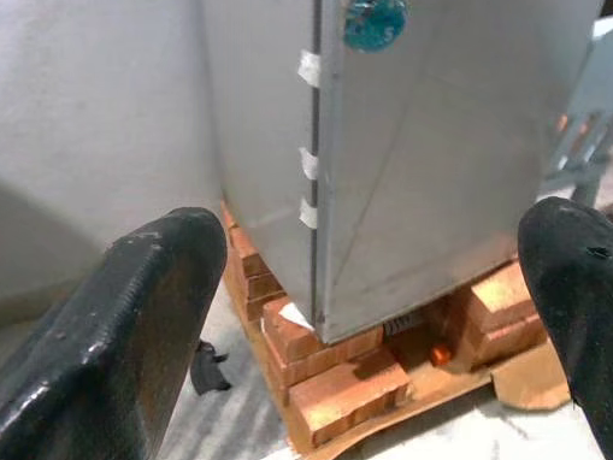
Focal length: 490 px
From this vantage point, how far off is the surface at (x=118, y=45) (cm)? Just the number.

83.1

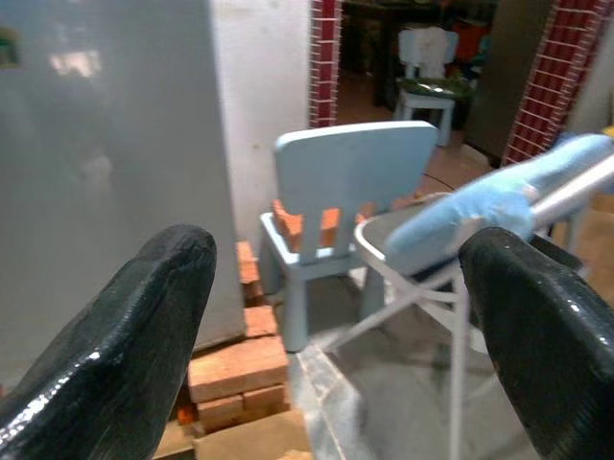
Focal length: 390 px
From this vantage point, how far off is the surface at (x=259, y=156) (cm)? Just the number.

106.3

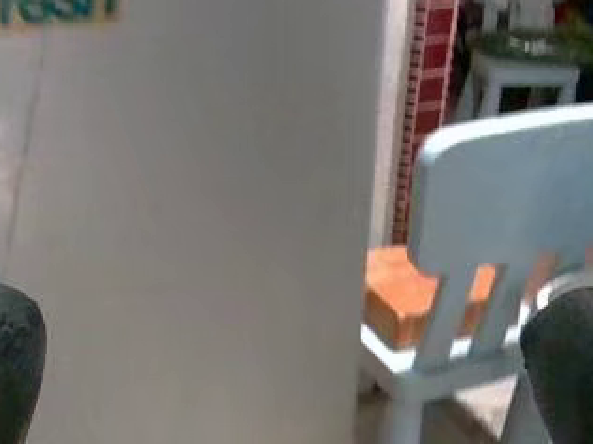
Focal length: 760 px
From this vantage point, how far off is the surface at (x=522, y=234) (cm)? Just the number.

93.4

